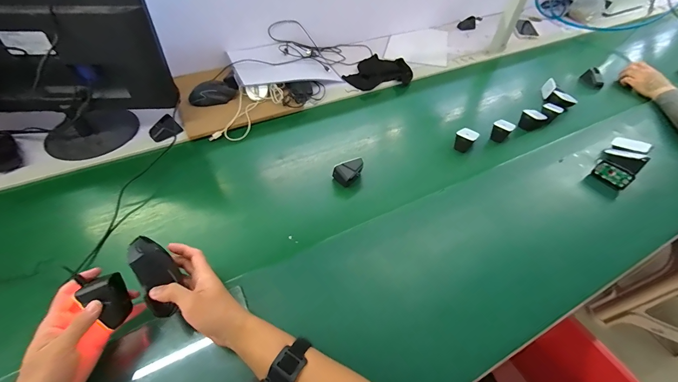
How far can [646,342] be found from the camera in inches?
42.39

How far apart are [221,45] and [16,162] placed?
1.855 feet

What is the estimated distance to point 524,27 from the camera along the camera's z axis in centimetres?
133.0

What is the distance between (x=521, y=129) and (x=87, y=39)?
100.2 cm

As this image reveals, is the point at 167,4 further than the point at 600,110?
No

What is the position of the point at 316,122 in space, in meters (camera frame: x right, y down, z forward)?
(-0.060, -0.183, 0.808)

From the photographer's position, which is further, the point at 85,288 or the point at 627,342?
the point at 627,342

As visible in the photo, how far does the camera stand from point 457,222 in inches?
26.06

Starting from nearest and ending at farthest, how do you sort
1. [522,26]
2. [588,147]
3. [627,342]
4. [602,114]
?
1. [588,147]
2. [602,114]
3. [627,342]
4. [522,26]

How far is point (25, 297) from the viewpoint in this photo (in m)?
0.49

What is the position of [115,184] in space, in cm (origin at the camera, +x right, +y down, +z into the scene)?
(-47.6, -1.3, 64.3)

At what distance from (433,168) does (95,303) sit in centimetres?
67.4

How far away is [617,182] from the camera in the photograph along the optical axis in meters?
0.66

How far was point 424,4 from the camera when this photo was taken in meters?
1.06

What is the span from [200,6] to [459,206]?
832 millimetres

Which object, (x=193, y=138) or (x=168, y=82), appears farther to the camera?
(x=193, y=138)

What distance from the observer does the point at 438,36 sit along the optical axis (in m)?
1.17

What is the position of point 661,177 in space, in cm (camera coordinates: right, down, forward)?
(71.3, -3.0, 66.8)

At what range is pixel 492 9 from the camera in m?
1.21

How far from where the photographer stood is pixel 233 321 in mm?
394

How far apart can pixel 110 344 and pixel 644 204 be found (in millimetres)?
1006

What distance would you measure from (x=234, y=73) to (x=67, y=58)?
0.35 metres

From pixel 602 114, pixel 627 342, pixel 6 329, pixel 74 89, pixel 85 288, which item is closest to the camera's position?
pixel 85 288
